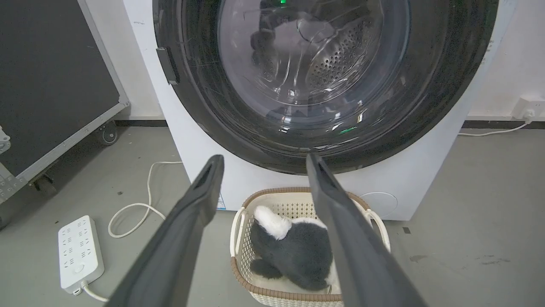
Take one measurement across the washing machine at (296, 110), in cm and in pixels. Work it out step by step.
Actual size ≈ 59.0 cm
Edge pixels: (162, 110), (468, 110)
Apparent size = 468 - 162 = 306 px
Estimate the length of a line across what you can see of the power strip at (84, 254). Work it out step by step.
Actual size ≈ 11.3 cm
Edge pixels: (59, 260), (100, 251)
Apparent size = √((100 - 59)² + (260 - 251)²) = 42 px
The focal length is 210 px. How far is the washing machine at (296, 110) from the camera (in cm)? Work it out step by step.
Distance = focal length · actual size / apparent size = 210 · 59.0 / 306 = 40.5 cm
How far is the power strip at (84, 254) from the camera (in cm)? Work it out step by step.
Distance = focal length · actual size / apparent size = 210 · 11.3 / 42 = 56.5 cm
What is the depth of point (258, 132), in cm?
41.4
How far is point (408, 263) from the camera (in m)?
0.500
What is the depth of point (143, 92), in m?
1.050
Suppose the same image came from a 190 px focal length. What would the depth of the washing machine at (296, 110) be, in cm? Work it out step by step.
Distance = focal length · actual size / apparent size = 190 · 59.0 / 306 = 36.6 cm
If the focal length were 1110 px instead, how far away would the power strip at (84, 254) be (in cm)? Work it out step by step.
Distance = focal length · actual size / apparent size = 1110 · 11.3 / 42 = 298.6 cm
